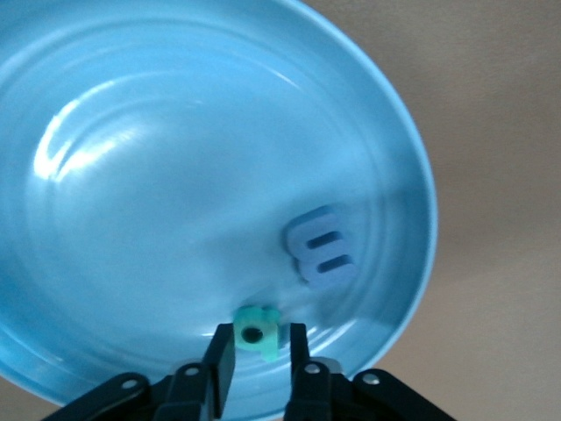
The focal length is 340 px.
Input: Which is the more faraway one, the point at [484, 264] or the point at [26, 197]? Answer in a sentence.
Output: Between the point at [484, 264] and the point at [26, 197], the more distant from the lens is the point at [484, 264].
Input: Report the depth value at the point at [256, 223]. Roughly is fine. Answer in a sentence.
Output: The distance from the camera to the point at [256, 223] is 15cm.
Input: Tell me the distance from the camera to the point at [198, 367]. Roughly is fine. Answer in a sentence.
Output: The range from the camera to the point at [198, 367] is 12cm.
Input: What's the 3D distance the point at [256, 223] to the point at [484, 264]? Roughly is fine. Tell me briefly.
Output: The point at [256, 223] and the point at [484, 264] are 11cm apart.
